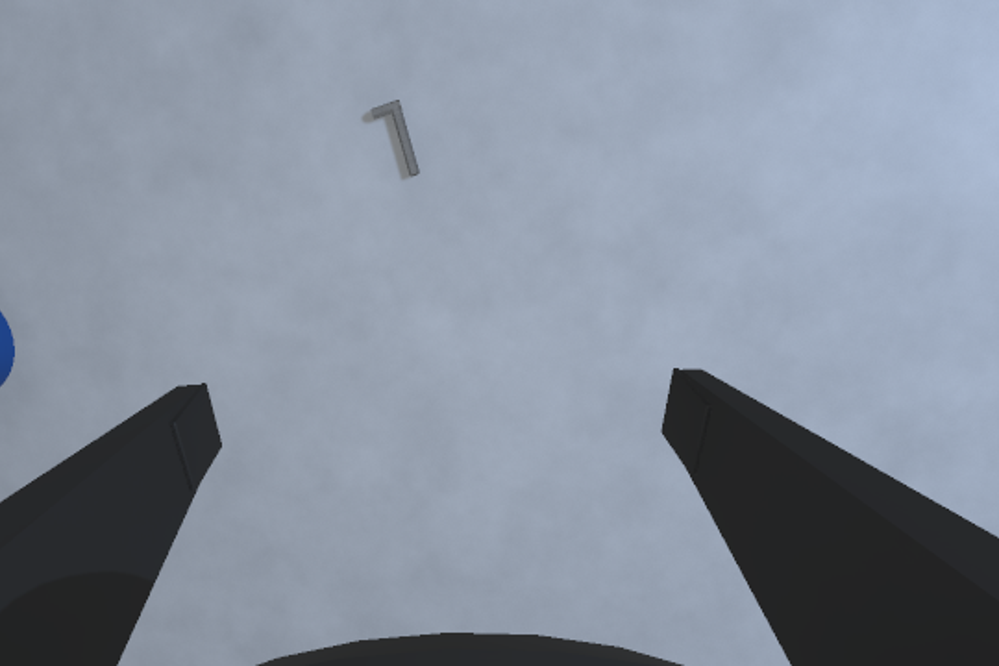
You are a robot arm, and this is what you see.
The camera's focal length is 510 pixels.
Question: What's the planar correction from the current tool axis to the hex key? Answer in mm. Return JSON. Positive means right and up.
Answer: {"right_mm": -23, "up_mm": 45}

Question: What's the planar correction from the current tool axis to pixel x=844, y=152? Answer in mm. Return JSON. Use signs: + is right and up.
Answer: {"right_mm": 267, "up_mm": 33}

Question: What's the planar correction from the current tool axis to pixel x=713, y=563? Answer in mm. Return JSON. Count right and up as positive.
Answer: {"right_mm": 203, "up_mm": -244}

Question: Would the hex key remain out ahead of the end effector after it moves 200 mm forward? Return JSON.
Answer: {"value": true}

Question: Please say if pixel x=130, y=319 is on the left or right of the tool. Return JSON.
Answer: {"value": "left"}

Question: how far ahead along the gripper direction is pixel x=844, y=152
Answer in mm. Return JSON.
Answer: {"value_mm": 244}

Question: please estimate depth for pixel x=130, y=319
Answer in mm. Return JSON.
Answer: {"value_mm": 393}

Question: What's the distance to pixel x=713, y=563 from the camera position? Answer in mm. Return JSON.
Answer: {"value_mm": 373}

